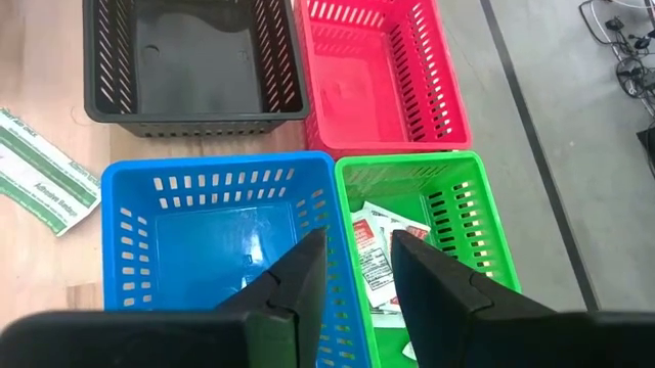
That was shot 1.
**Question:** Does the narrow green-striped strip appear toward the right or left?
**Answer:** left

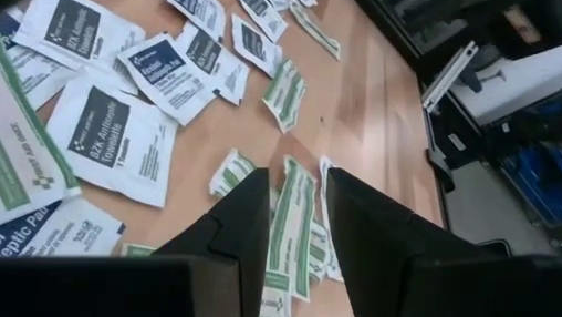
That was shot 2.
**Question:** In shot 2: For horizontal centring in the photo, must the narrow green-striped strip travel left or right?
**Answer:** right

